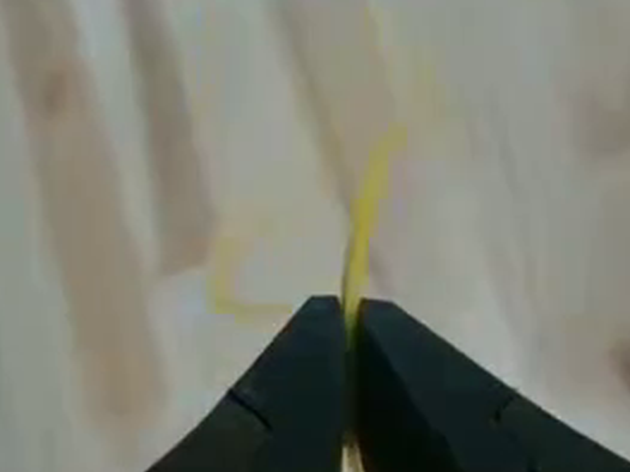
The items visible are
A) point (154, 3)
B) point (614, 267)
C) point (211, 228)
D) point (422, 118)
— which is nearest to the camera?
point (614, 267)

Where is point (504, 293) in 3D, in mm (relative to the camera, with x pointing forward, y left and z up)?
(262, -63, -19)

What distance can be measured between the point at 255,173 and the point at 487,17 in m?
0.104

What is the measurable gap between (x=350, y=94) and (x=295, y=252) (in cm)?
6.3

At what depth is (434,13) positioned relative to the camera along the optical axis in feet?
0.915

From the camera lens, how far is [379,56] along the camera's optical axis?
0.286 m

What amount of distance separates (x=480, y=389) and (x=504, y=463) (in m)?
0.015

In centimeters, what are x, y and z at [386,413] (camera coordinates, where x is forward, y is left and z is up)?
(8.6, -0.8, -1.9)

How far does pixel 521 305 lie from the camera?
260mm

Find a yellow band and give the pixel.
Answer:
(358, 245)

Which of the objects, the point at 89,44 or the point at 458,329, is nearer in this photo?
the point at 458,329

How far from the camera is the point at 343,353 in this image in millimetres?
88

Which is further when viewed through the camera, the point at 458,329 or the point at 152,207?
the point at 152,207

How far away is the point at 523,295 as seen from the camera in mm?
260

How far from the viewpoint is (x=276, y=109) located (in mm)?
303

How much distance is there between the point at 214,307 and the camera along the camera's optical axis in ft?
1.013

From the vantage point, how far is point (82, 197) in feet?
1.118

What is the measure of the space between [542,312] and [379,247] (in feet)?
0.198
